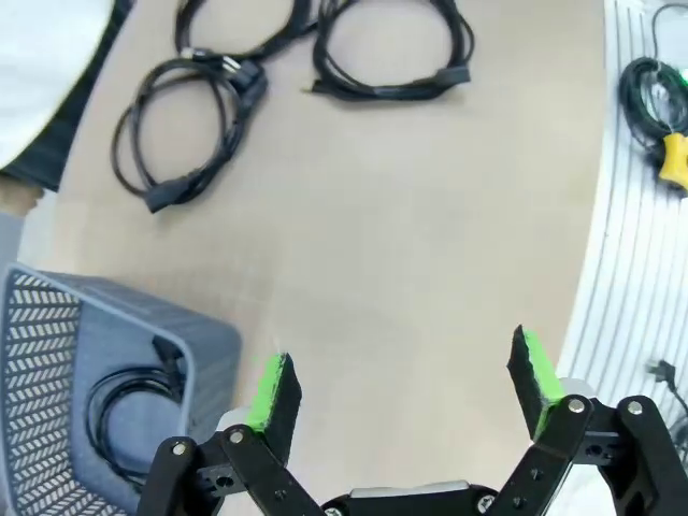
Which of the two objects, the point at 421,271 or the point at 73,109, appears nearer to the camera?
the point at 421,271

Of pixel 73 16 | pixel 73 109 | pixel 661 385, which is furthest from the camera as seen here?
pixel 661 385

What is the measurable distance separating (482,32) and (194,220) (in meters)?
0.37

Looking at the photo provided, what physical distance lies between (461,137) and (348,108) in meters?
0.11

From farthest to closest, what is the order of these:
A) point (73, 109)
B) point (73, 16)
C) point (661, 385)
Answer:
point (661, 385), point (73, 109), point (73, 16)

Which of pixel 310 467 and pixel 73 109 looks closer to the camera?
pixel 310 467

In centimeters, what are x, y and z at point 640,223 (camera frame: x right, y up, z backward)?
(44.3, 6.2, -46.5)

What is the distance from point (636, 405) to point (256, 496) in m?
0.10

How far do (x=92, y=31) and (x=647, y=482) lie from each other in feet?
2.00

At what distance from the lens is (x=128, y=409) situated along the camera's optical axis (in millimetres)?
367

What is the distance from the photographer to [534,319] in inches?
13.47

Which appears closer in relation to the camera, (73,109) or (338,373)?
(338,373)

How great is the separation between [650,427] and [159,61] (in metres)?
0.52

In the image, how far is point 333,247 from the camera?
1.178 ft

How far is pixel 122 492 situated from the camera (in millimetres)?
367

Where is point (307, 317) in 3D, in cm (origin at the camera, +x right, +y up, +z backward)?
(-3.5, -5.0, -35.9)

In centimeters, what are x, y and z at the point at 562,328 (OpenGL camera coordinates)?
(21.4, -6.3, -33.9)

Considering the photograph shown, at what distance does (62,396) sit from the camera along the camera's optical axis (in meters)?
0.35

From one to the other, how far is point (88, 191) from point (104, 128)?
0.258 feet

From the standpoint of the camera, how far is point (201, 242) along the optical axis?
0.37 m

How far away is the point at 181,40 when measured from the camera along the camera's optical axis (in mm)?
371

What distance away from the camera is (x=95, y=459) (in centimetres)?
37.0

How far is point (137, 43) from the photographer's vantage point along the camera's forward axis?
386mm
